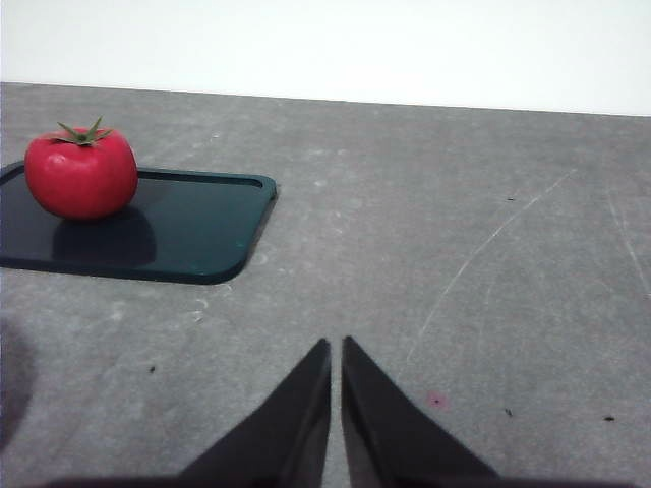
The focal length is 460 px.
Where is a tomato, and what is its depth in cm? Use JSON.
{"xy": [79, 170], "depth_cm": 34.4}
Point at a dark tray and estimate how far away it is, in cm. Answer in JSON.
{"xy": [188, 228], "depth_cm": 37.7}
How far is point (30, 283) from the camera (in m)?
0.32
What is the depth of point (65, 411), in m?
0.24
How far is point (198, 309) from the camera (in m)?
0.30
